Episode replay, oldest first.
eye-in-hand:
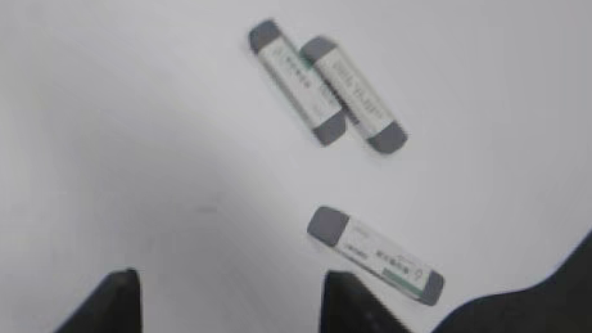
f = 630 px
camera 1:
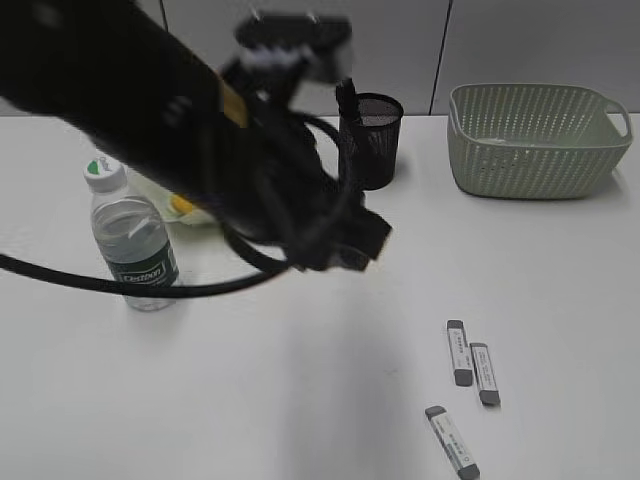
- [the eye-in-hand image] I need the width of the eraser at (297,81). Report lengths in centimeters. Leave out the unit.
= 1.8
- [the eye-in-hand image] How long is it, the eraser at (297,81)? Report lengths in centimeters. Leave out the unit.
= 6.5
